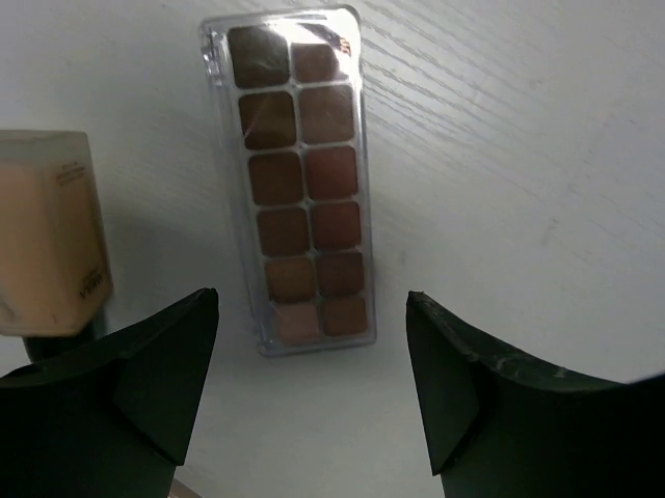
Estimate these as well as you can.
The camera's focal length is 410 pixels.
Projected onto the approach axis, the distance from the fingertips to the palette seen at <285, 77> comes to 6 centimeters.
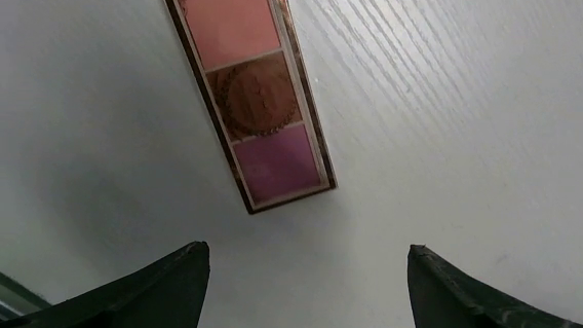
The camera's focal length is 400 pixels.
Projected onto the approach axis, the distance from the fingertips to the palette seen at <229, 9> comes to 8 centimeters.
